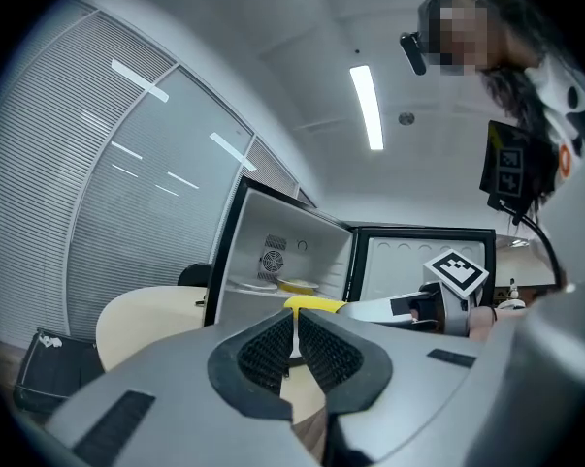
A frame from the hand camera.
So how far away from us is the fridge seen at <278, 266> in this picture? Round it.

0.6 m

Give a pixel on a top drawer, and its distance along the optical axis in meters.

not in this picture

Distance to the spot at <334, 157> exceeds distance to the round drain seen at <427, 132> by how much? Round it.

can't see any round drain

